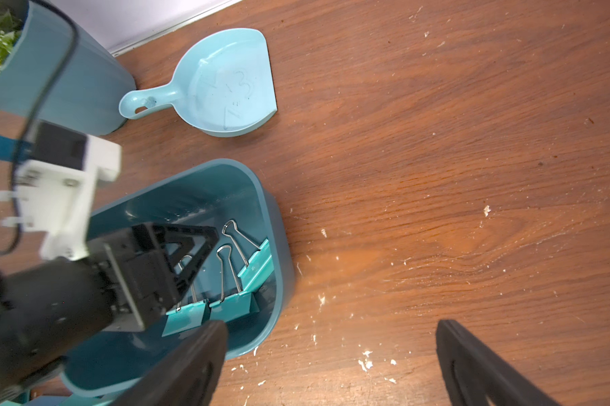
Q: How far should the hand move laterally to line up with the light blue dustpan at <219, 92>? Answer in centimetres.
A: Left: 14.1 cm
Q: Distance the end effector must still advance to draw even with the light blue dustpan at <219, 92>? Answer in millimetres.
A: 290 mm
